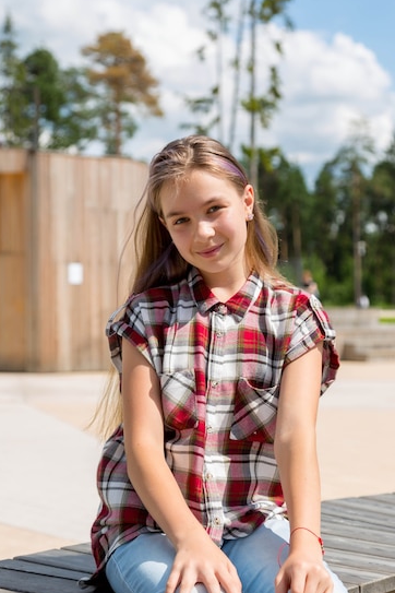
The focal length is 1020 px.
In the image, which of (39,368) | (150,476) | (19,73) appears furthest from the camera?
(19,73)

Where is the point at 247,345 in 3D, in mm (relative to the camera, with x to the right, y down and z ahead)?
(127, 126, 2606)

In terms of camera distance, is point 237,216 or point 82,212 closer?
point 237,216

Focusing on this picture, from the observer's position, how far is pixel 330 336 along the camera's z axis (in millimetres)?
2667

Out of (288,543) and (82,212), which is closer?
(288,543)

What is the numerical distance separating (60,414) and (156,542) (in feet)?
27.0

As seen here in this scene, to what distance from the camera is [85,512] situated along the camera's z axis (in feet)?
18.8

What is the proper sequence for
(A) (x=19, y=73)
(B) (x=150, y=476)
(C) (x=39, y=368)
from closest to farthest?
(B) (x=150, y=476)
(C) (x=39, y=368)
(A) (x=19, y=73)

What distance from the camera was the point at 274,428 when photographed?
258 centimetres

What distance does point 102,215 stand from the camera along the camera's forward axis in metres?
16.4

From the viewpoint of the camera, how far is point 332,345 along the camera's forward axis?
2699 mm

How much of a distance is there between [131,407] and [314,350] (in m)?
0.50

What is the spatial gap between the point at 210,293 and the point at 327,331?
1.07 feet

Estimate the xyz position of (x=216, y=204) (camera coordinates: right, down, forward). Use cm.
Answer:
(5, -24, 263)

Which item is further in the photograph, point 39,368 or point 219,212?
point 39,368

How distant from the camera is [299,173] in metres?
73.1

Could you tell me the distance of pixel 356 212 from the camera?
5703cm

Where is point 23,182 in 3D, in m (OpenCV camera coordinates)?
(-2.78, -1.81, 16.23)

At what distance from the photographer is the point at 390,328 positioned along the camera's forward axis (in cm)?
2353

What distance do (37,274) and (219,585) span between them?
46.3 feet

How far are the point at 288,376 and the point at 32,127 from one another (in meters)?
60.4

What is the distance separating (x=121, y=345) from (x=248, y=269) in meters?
0.41

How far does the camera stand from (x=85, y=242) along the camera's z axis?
16.4 m
